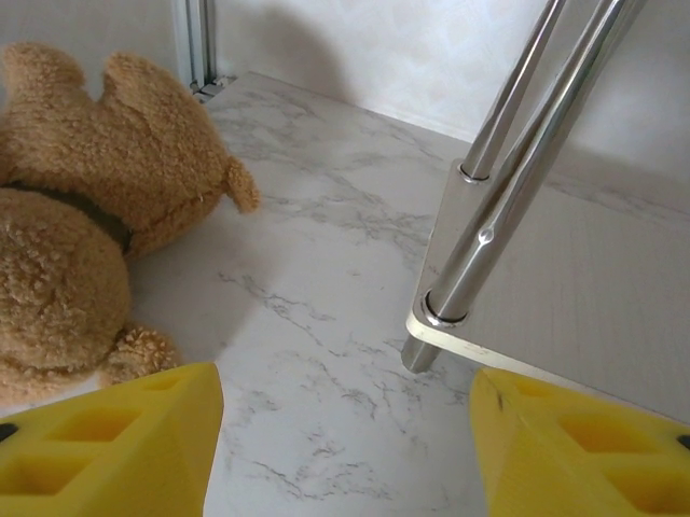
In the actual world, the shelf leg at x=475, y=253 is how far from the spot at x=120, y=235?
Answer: 21.7cm
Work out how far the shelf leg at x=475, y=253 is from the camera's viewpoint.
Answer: 22.2cm
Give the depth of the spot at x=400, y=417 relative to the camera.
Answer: 27.9cm
